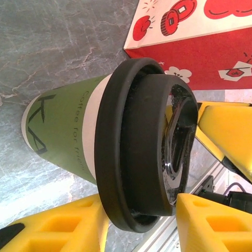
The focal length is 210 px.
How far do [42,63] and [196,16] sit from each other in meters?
0.163

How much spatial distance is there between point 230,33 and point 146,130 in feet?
0.550

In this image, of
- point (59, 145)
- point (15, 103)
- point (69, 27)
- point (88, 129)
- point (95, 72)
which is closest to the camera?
point (88, 129)

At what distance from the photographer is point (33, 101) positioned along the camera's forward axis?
0.578ft

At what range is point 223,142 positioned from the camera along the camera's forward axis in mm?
106

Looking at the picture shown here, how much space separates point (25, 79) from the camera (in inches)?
6.98

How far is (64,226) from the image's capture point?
0.240ft

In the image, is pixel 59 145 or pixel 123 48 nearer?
pixel 59 145

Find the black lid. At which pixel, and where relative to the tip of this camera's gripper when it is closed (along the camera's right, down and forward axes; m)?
(127,147), offset (-0.007, -0.027, -0.015)

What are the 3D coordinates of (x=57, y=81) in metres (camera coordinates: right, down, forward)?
(-0.064, -0.041, 0.199)

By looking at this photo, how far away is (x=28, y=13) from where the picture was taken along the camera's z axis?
176 millimetres

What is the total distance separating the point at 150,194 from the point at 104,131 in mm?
30

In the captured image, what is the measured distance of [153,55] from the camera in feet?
0.819

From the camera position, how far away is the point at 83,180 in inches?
9.06

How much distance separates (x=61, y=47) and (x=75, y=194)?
14.9 centimetres

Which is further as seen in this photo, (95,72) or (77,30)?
(95,72)

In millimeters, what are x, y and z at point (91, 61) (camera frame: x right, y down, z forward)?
(-37, -71, 229)

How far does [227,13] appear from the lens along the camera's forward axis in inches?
7.56
